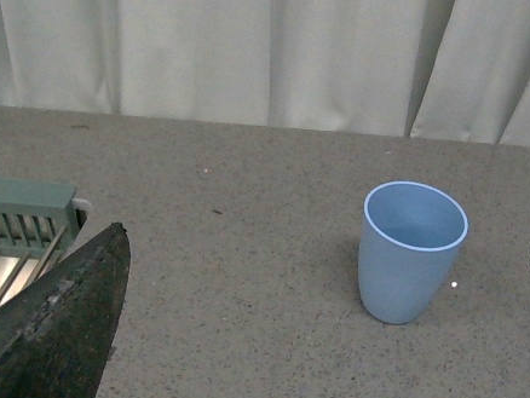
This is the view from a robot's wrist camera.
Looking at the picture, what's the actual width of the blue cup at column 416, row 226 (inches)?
2.8
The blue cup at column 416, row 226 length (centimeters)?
11.8
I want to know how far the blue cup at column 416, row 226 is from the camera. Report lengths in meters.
0.416
